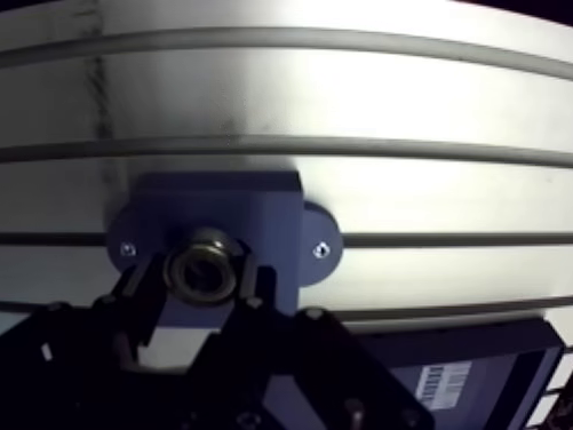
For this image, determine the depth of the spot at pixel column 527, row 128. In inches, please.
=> 7.9 inches
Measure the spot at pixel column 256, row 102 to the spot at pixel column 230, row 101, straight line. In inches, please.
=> 0.5 inches
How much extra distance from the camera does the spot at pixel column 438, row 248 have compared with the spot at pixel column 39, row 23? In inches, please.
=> 2.5 inches
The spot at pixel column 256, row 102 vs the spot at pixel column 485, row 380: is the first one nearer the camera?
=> yes
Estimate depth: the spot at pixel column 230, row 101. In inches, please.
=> 7.5 inches
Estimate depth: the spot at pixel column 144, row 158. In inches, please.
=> 7.8 inches
